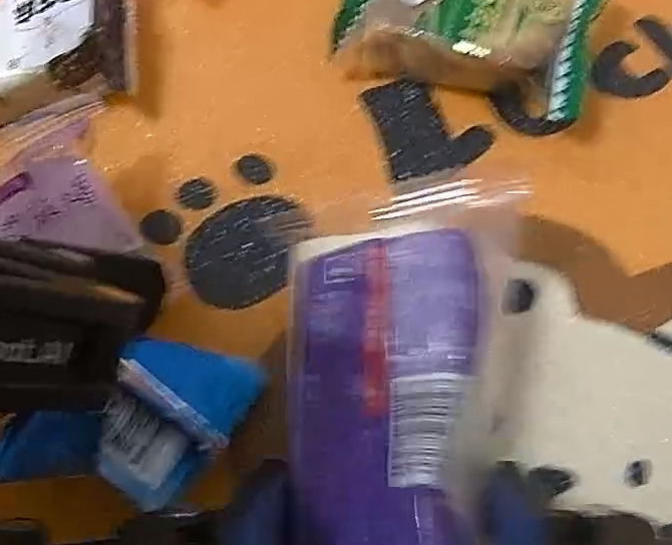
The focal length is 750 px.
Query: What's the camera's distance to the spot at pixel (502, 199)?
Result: Approximately 0.198 m
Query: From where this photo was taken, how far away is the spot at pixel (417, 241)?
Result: Approximately 0.143 m
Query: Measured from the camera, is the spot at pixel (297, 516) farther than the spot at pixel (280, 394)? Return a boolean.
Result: False
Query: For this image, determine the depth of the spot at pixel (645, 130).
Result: Approximately 0.208 m
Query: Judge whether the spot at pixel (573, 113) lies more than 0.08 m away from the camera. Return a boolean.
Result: True
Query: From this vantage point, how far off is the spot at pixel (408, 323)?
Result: Approximately 0.134 m
